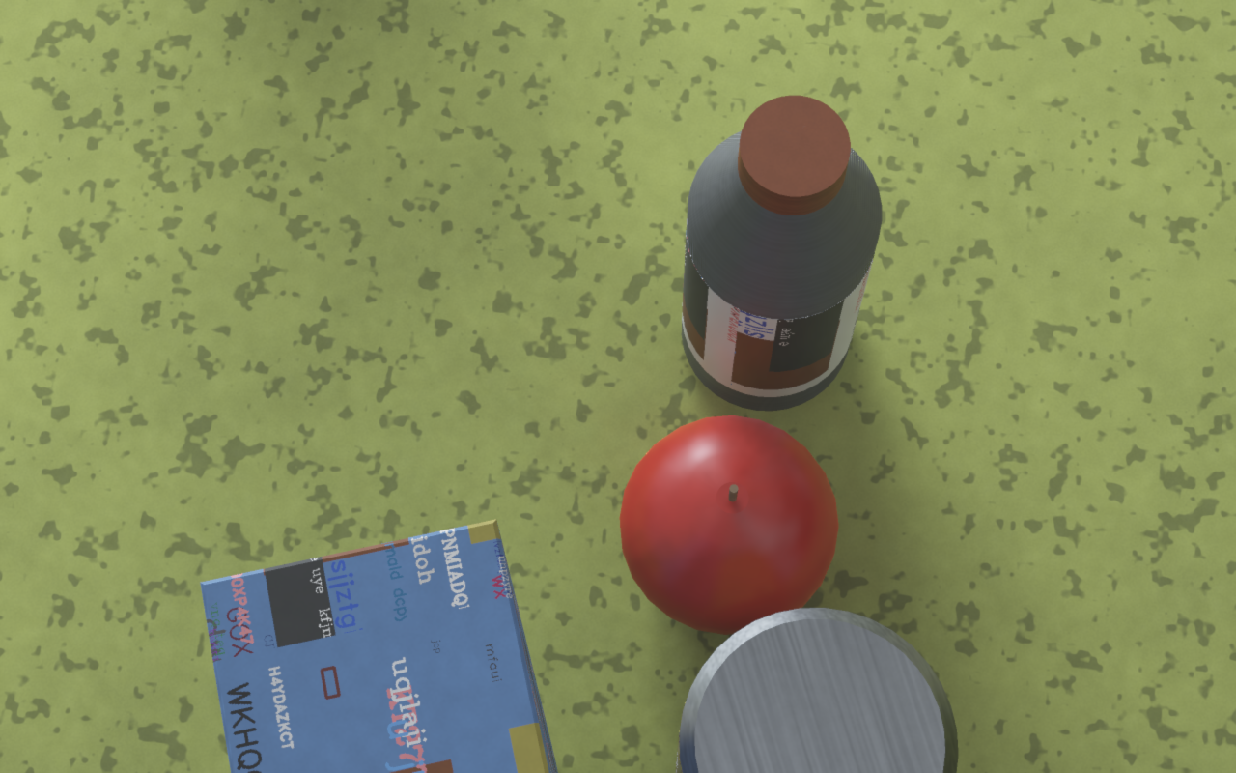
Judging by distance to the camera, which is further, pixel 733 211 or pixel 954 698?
pixel 954 698

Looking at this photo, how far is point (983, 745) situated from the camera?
683 millimetres

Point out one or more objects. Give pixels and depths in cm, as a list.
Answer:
- bottle (777, 255): 61.0 cm

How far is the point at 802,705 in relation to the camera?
1.893 feet

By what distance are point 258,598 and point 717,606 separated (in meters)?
0.268

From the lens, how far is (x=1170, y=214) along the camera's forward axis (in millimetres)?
739

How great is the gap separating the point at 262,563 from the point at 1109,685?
273 mm

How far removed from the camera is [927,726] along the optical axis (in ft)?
1.887

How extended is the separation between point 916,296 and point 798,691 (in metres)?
0.196

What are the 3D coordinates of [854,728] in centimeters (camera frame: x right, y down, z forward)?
(6.2, 9.0, 57.5)

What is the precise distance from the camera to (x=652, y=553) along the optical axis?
2.139 ft

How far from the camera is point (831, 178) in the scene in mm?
585

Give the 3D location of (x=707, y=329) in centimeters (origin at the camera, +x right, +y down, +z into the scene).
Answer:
(2.8, -1.7, 67.2)

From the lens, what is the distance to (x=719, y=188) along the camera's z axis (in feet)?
2.017

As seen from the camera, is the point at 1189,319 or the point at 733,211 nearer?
the point at 733,211

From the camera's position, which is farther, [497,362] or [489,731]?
[497,362]

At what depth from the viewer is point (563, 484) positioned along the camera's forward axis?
2.334 ft

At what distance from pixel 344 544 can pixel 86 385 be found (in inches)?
4.07
